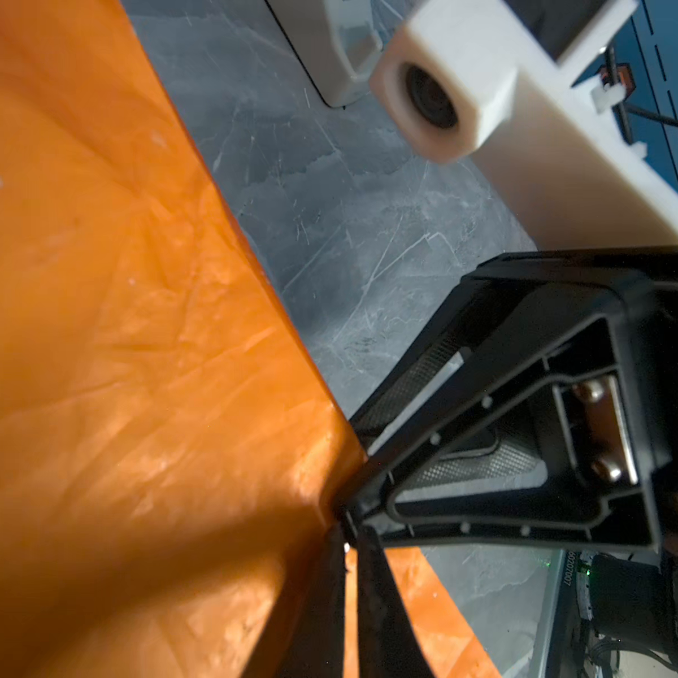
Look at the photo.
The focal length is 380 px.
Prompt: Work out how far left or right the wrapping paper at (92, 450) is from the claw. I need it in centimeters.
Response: 4.3 to the left

